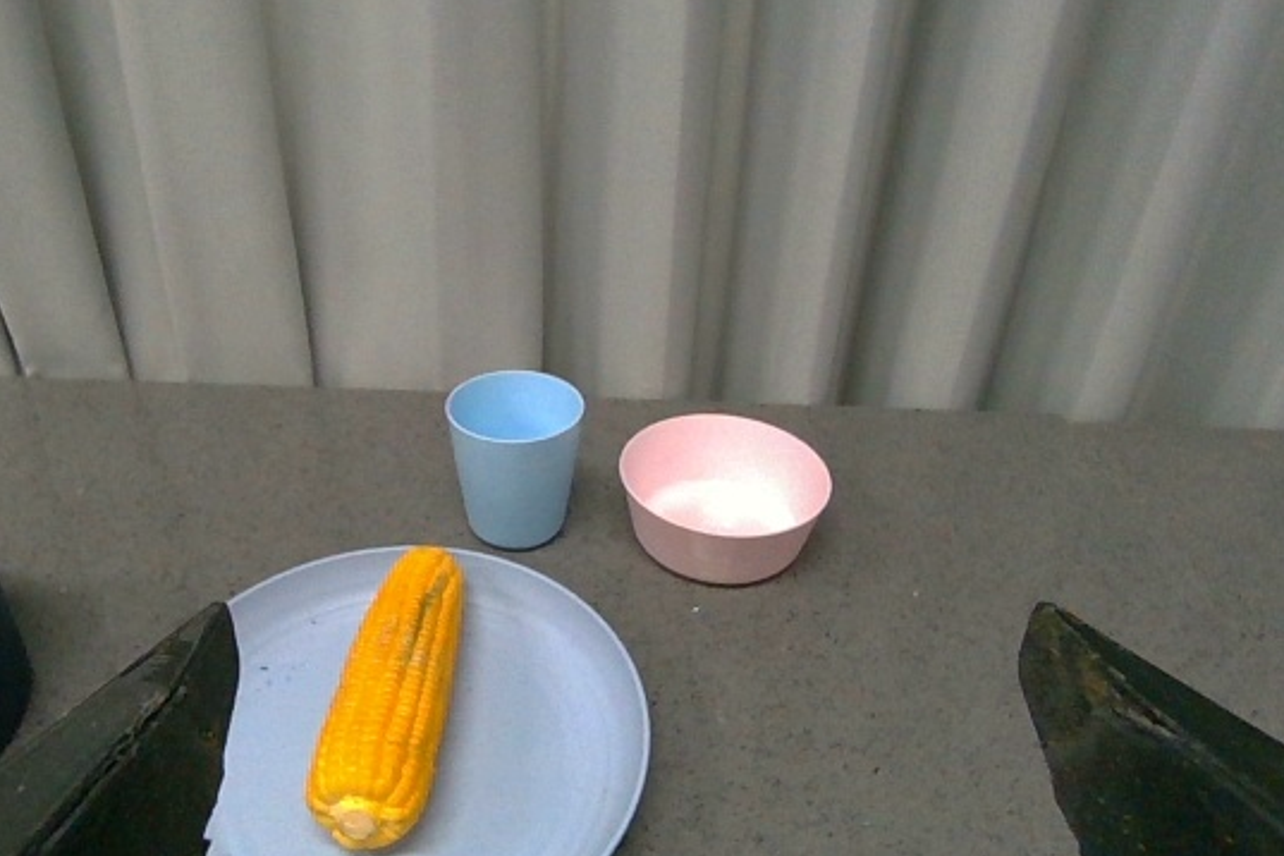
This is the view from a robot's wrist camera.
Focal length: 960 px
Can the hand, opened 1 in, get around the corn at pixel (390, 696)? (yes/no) no
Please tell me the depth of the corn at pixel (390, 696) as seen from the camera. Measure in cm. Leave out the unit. 39.1
